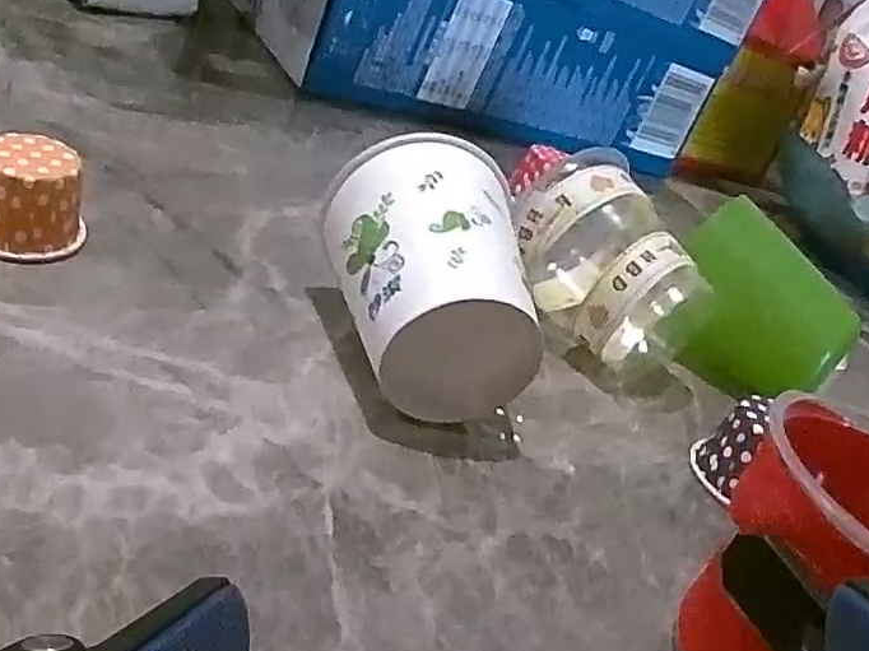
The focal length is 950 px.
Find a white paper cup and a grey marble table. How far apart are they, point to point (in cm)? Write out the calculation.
White paper cup: at (435, 284), depth ≈ 27.7 cm
Grey marble table: at (27, 437), depth ≈ 21.8 cm
Offset across the image ≈ 10.9 cm
Depth offset = 27.7 - 21.8 = 5.9 cm
Distance = √(offset across the image² + depth offset²) = √(10.9² + 5.9²) = 12.4 cm
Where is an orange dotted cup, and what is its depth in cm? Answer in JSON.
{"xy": [21, 201], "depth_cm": 27.1}
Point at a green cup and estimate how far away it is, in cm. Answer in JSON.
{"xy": [760, 303], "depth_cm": 40.6}
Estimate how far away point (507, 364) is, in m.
0.295
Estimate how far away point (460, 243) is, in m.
0.289
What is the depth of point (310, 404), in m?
0.284
